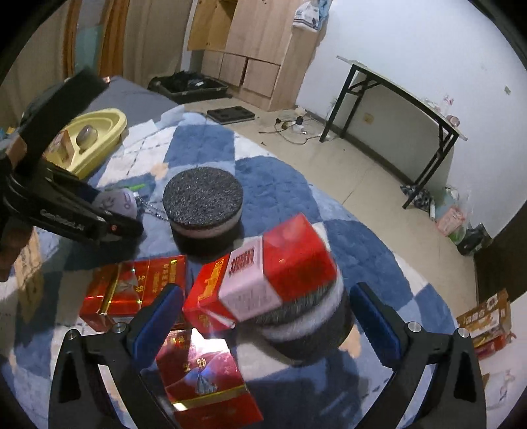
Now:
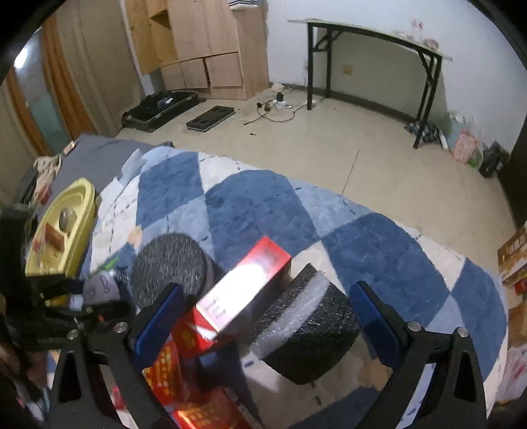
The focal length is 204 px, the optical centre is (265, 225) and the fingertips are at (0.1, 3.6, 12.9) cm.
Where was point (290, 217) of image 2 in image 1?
[302, 200]
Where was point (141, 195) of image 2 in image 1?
[175, 142]
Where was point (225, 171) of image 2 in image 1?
[256, 151]
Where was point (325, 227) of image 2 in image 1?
[327, 215]
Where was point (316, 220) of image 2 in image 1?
[321, 208]
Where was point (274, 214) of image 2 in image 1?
[290, 193]
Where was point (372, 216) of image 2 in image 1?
[360, 224]
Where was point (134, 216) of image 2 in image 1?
[163, 155]
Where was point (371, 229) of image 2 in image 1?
[359, 230]
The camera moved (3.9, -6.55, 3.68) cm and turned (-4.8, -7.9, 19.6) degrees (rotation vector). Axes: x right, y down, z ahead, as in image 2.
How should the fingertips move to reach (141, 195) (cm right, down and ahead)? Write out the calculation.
In image 1: (175, 142)
Lens distortion: large, but it has little effect on this depth
Corrected for the turn = (175, 142) rotated by (4.8, 7.9, -19.6) degrees = (180, 157)
Disparity in x = 180 - 141 = 39 px
Pixels from centre = 180 - 265 = -85 px
Depth = (focal length · move right - pixels from centre · move ahead) / disparity = (204 · 3.9 - (-85) · 3.68) / 39 = (795.6 - (-312.8)) / 39 = 1108.4 / 39 = 28.4 cm
Right of the camera ≈ -20.0 cm
Down from the camera ≈ -4.9 cm
From the fingertips = (right, down, depth) - fingertips = (-20.0, -4.9, 28.4) - (0.1, 3.6, 12.9) = (-20.1, -8.5, 15.5) cm
Is that point where the fingertips would close? no
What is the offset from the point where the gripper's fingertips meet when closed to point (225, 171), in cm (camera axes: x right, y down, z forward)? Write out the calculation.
In image 1: (256, 151)
Lens distortion: too large to triangulate
Estimated depth ≈ 26.7 cm
Right of the camera ≈ -5.5 cm
Down from the camera ≈ -7.3 cm
From the fingertips = (right, down, depth) - fingertips = (-5.5, -7.3, 26.7) - (0.1, 3.6, 12.9) = (-5.6, -10.9, 13.8) cm
Is that point where the fingertips would close? no
